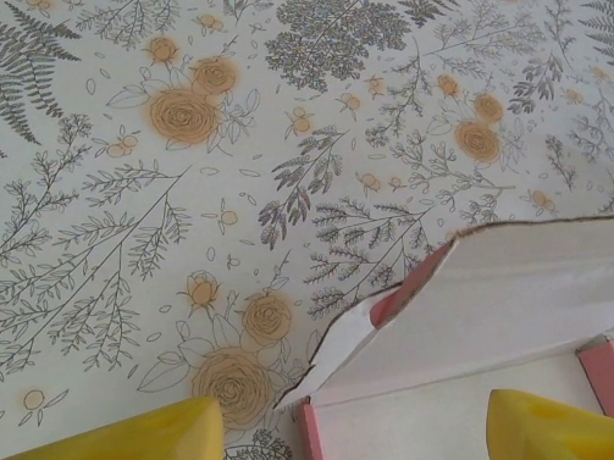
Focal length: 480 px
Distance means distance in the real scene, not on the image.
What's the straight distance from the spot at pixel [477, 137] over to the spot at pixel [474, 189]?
5.2 cm
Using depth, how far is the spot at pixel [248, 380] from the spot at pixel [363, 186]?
14.7 cm
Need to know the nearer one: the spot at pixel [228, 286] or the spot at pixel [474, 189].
The spot at pixel [228, 286]
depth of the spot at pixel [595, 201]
37.0 cm
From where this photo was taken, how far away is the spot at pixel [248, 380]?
24.9 cm
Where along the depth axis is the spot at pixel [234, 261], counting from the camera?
27.7 cm
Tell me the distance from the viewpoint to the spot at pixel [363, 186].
32.2 cm
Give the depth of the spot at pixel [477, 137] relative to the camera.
36.9 cm
